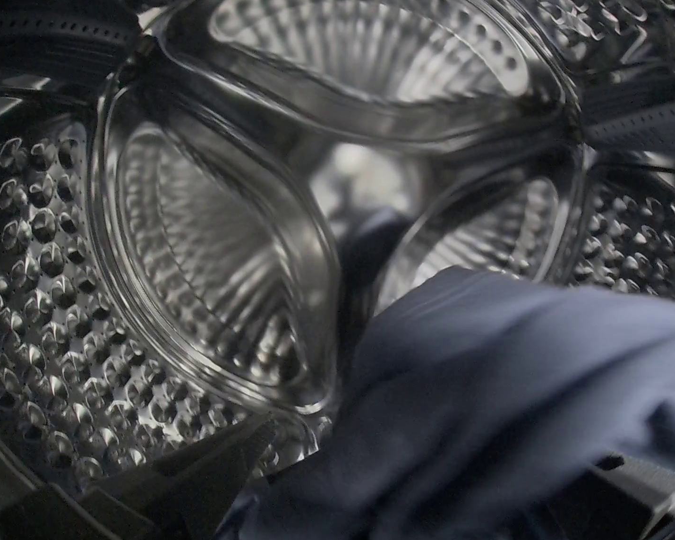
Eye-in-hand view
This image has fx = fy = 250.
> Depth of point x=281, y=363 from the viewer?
252 millimetres
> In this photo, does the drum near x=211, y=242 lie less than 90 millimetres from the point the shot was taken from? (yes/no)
no
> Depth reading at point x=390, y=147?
172 millimetres
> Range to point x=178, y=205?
192 millimetres
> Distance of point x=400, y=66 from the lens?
160 millimetres
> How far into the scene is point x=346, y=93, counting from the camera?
156 millimetres
